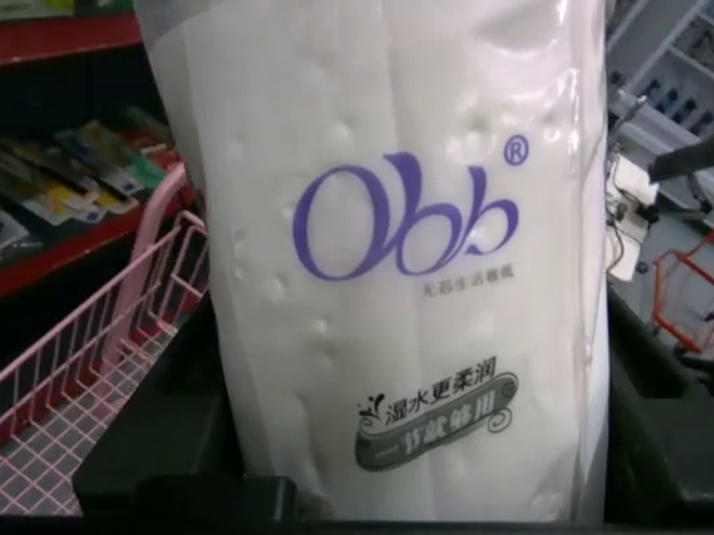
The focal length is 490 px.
(1) What's the z-distance of pixel (87, 290) from the camera?
Solution: about 120.4cm
(2) What's the z-distance of pixel (107, 28) from the camera?
Solution: about 68.2cm
(3) which of pixel (145, 186) and pixel (24, 48) does the camera see from farther away
Solution: pixel (145, 186)
(4) Would pixel (91, 125) be more than 200cm from the camera in this shot?
Solution: no
(5) Find the distance between pixel (12, 121) and the camera.
Solution: about 94.9cm
(6) the depth at pixel (87, 208)?
Solution: about 93.3cm
